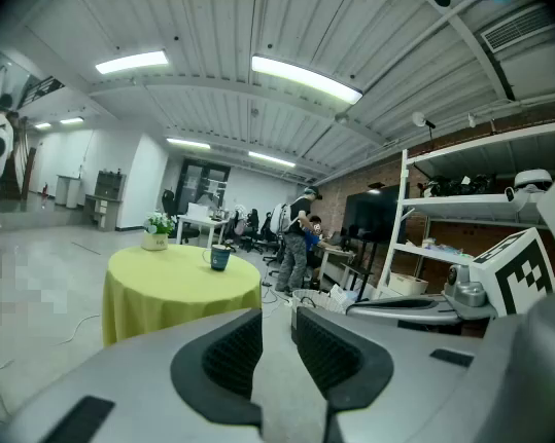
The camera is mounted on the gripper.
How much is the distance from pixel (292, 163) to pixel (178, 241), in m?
3.27 m
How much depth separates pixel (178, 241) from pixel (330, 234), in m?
1.56 m
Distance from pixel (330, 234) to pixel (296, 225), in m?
2.10 m
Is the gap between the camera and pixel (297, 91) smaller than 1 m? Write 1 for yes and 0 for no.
0
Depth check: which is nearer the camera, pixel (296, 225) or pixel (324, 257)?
pixel (296, 225)
